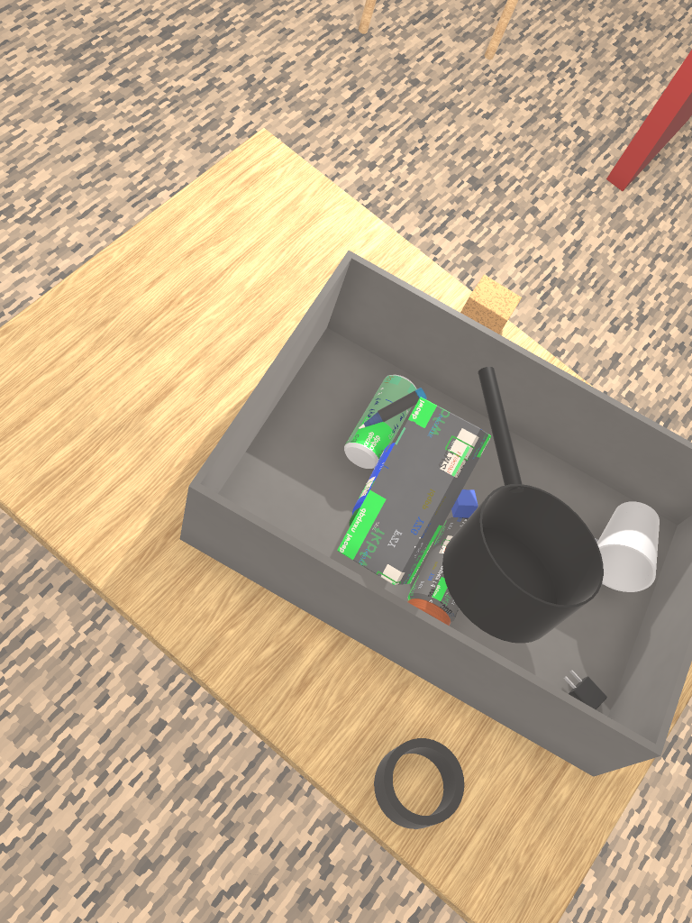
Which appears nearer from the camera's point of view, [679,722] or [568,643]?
[568,643]

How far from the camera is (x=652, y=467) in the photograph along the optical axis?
131.8 centimetres

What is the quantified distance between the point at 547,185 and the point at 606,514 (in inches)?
61.33

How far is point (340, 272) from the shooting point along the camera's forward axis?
1.252 metres

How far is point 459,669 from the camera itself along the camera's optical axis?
114.0 cm

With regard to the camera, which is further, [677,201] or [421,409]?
[677,201]

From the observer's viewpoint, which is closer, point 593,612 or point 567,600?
point 567,600

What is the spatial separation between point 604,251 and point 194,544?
1.785 m

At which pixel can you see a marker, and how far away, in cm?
[396, 407], 128.8 cm

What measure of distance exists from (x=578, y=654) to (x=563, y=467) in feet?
0.898

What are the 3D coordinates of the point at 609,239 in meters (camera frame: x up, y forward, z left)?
(0.605, 2.643, -0.718)

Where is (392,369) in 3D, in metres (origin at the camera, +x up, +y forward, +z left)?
(0.134, 1.407, -0.067)

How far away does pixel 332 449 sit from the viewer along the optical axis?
1.330 meters

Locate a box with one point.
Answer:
[491, 304]

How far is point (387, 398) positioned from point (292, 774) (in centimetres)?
89.6

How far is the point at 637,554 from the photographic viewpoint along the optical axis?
1.326 m

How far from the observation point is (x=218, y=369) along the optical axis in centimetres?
134.9

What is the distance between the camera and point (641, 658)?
4.104ft

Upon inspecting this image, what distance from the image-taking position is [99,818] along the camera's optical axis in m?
1.767
